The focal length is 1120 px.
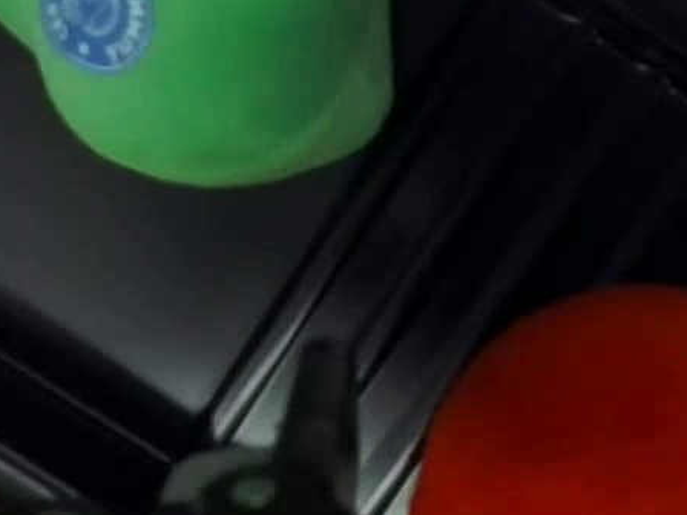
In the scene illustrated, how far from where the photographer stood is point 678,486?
0.501 ft

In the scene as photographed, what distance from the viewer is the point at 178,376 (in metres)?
0.238

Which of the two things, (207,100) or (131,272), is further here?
(131,272)

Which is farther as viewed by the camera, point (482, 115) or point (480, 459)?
point (482, 115)

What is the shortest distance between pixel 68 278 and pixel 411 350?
7.3 cm

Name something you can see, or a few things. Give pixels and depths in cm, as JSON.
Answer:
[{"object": "green plush toy", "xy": [220, 0], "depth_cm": 16.5}]

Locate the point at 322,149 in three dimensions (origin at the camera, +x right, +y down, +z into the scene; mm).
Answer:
(-3, -19, 194)

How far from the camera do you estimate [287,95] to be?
6.93 inches

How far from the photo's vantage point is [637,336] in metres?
0.173

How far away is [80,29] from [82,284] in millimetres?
77

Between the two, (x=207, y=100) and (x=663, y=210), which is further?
(x=663, y=210)

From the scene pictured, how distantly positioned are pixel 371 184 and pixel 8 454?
8.6cm

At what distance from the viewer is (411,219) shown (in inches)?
8.92

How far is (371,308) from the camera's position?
0.230m

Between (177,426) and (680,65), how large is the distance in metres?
0.125

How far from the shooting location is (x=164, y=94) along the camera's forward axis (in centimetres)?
17.3

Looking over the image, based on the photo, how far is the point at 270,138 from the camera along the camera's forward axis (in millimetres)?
180

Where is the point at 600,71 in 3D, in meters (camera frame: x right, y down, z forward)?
(0.051, -0.037, 0.217)
